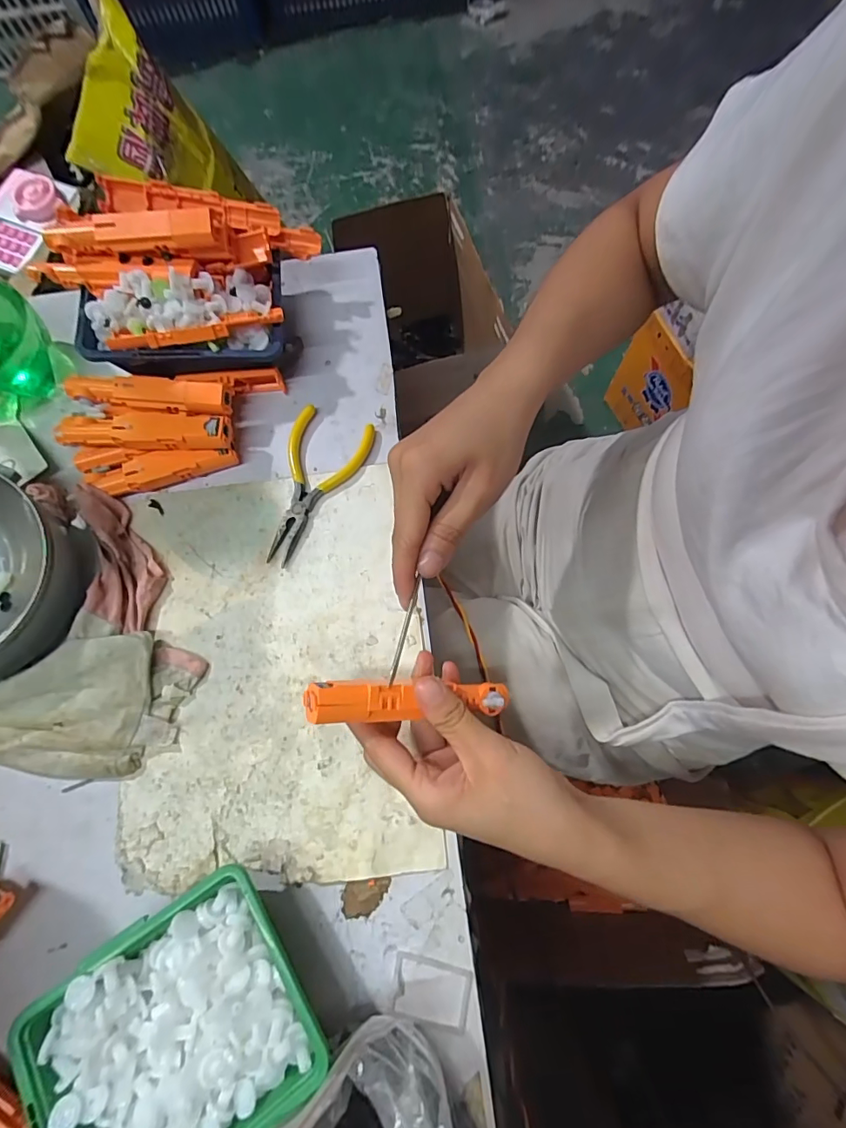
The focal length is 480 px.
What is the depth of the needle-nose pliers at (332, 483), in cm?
36.8
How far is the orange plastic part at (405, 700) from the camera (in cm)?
26.8
